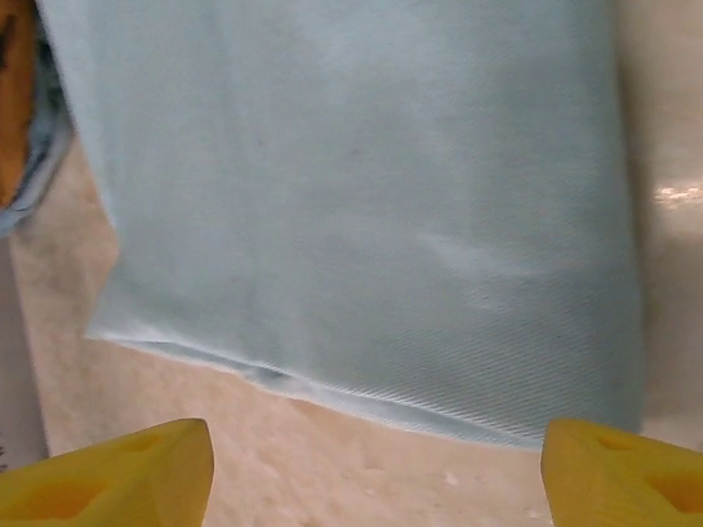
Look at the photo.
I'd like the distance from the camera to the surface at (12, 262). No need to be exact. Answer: 66 cm
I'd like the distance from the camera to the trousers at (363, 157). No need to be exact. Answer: 18 cm
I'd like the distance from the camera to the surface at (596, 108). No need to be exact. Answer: 13 cm
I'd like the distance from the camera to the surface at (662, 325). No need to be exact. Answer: 15 cm
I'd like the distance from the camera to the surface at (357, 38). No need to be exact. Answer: 17 cm
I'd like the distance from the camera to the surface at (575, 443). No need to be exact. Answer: 8 cm
